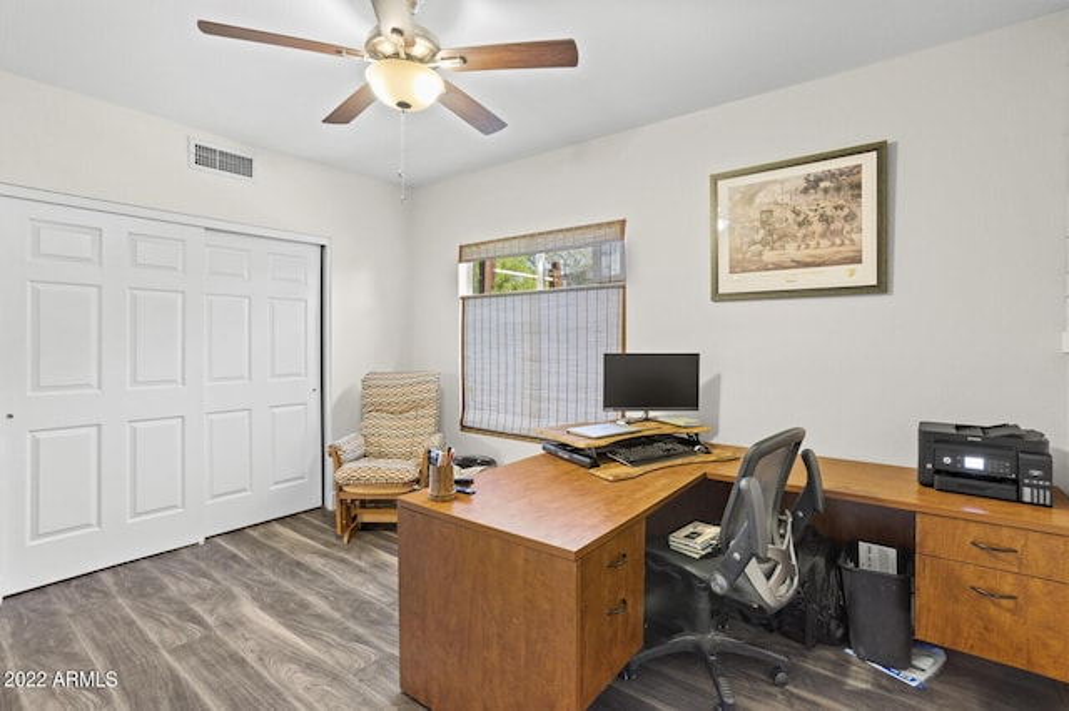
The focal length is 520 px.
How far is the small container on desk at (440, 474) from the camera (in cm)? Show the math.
Edges: (439, 447), (441, 501)
True span: about 19.5 cm
Span in pixels = sqrt((441 - 439)^2 + (501 - 447)^2) = 54 px
Depth = focal length * true span / span in pixels = 520 * 19.5 / 54 = 187.8 cm
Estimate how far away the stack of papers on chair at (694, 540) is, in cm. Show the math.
Edges: (667, 541), (719, 541)
True span: about 21.2 cm
Span in pixels = 719 - 667 = 52 px
Depth = focal length * true span / span in pixels = 520 * 21.2 / 52 = 212.0 cm
